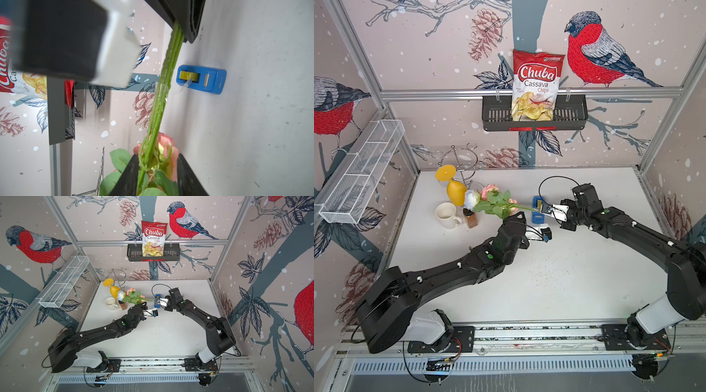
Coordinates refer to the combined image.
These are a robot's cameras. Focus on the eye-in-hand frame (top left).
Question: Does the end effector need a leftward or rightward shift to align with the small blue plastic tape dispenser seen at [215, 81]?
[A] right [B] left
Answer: A

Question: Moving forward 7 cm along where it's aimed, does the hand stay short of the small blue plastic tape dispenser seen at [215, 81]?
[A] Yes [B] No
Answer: A

